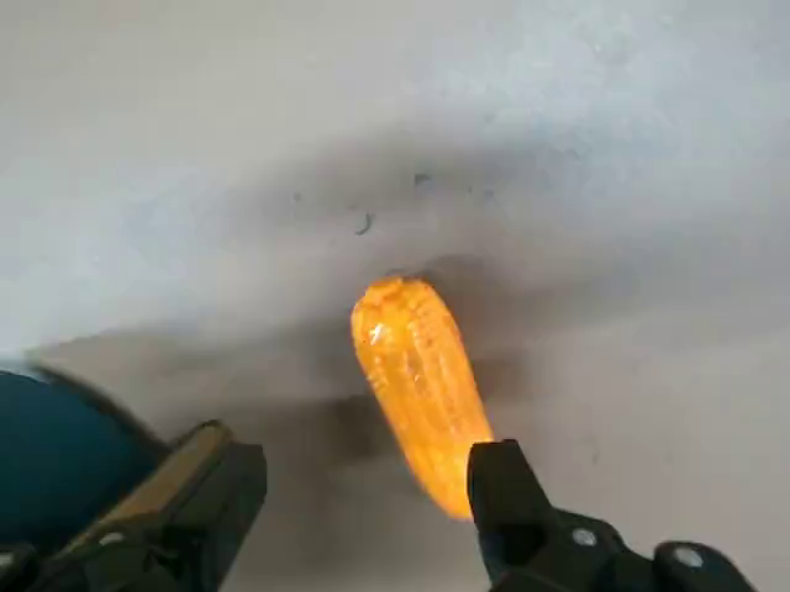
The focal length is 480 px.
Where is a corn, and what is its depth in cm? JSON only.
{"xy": [412, 358], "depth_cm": 20.0}
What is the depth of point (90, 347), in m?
0.279
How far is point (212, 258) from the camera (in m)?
0.247
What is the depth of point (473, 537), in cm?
27.4
